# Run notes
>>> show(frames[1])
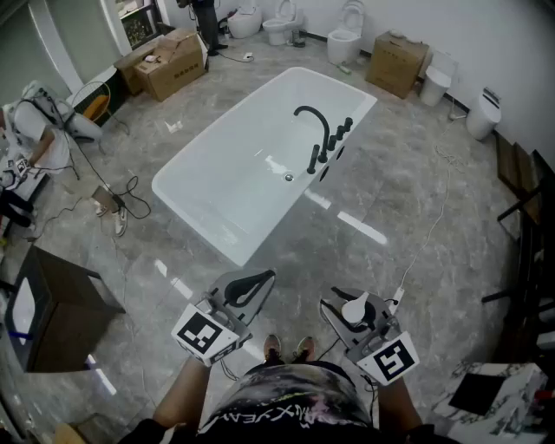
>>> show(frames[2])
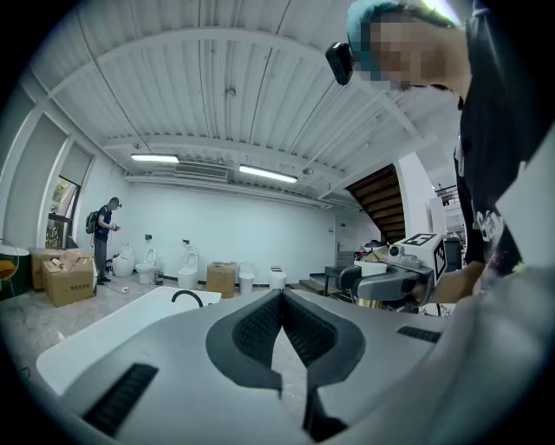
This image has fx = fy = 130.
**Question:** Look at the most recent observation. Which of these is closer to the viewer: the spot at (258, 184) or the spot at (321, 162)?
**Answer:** the spot at (321, 162)

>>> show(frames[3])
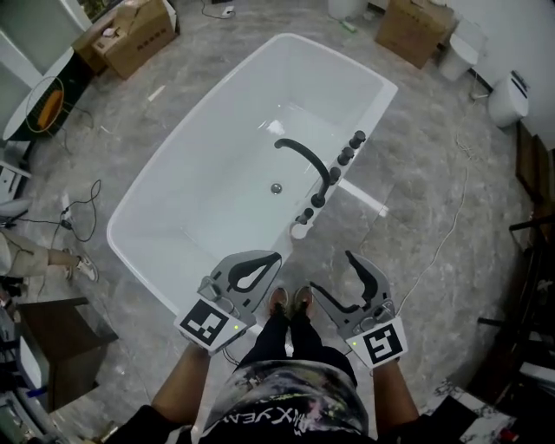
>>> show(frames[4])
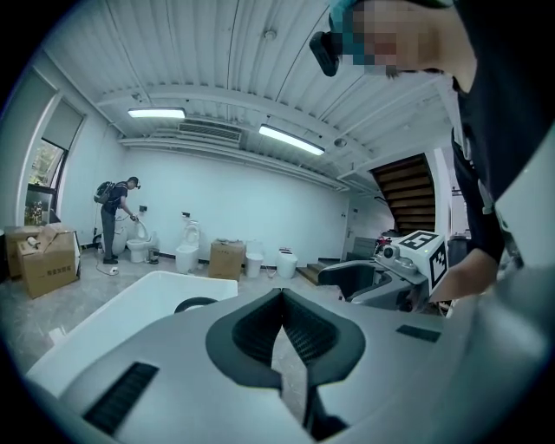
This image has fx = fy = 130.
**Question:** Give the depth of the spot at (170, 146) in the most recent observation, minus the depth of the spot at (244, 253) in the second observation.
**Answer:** -1.25 meters

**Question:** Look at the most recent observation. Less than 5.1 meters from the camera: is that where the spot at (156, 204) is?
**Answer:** yes

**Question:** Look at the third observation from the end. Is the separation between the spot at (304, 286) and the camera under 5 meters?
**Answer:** yes

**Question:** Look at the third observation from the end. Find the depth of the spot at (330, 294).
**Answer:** 2.12 meters

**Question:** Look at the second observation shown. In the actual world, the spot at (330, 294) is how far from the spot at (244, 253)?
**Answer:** 2.32 meters

